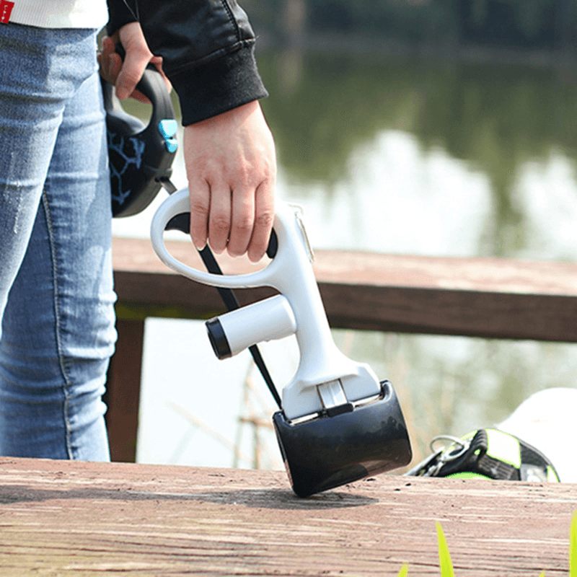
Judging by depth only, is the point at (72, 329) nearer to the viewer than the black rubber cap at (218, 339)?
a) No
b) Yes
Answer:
a
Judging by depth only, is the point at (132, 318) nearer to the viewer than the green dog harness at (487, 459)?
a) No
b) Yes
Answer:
a
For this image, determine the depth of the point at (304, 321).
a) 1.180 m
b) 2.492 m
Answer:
a
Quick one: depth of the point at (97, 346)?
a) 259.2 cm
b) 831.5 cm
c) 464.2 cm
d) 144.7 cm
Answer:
d
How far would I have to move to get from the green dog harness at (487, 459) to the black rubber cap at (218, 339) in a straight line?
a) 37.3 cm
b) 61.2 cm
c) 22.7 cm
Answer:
a
